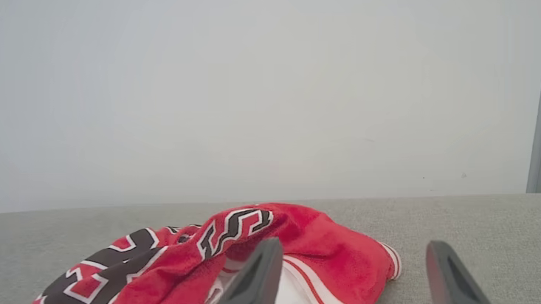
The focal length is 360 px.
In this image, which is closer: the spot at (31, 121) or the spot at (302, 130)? the spot at (302, 130)
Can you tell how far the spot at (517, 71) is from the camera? 0.469 m.
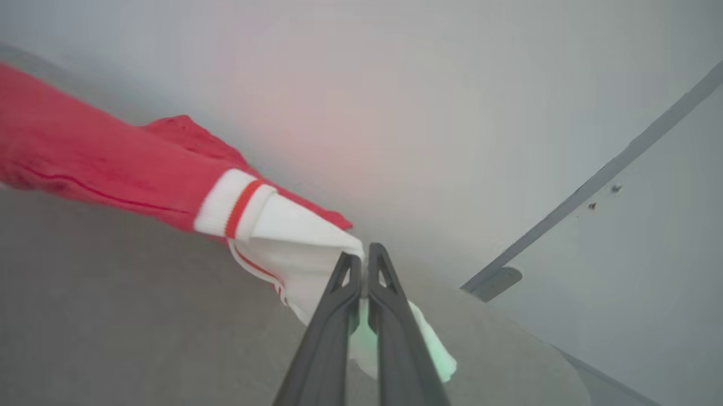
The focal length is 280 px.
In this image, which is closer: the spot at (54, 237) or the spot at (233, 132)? the spot at (54, 237)
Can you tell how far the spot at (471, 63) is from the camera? 0.306 m.
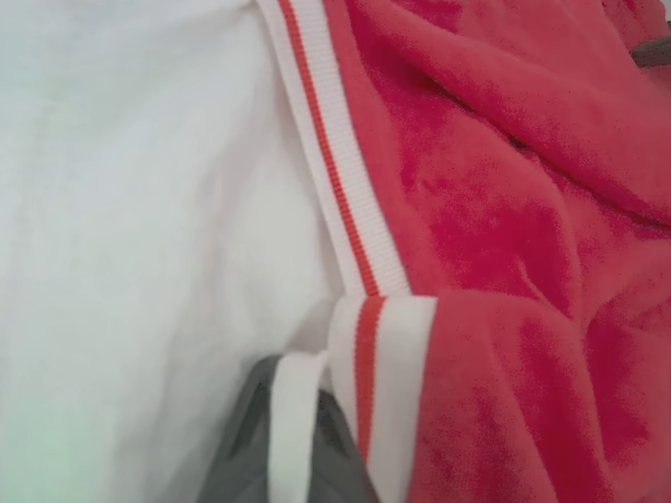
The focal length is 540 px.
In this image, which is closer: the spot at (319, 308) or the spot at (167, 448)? the spot at (167, 448)
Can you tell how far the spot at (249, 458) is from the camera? 0.072 m.
